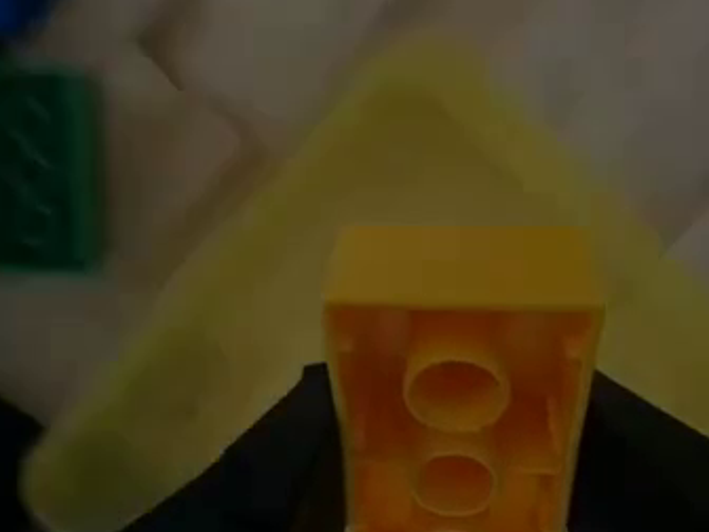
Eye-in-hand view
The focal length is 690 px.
> which one is more distant pixel column 294, row 442 or pixel column 463, row 66
Of the pair pixel column 294, row 442 and pixel column 463, row 66, the one farther out is pixel column 463, row 66.
> I want to know how far pixel column 294, row 442 is from pixel column 509, row 330. I need it in cm.
As the crow flies, pixel column 294, row 442 to pixel column 509, row 330 is 2.7 centimeters.
> Give me the depth of pixel column 509, row 330. I need it in cm.
The picture puts pixel column 509, row 330 at a depth of 7.7 centimeters.
> the depth at pixel column 207, row 117 in cm?
The distance from the camera to pixel column 207, row 117 comes out to 23.8 centimeters.
